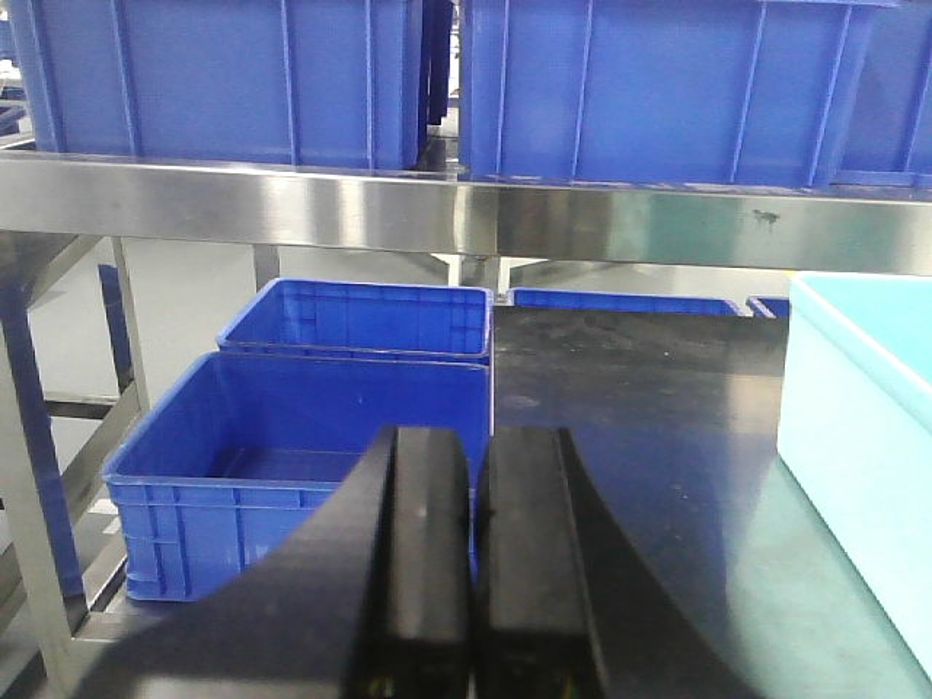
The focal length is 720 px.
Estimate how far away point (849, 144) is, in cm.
73.3
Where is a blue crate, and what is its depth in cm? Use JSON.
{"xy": [622, 91], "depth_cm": 60.0}
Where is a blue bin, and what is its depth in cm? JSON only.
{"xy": [299, 316], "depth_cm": 142.7}
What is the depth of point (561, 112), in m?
0.607
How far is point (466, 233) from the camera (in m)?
0.568
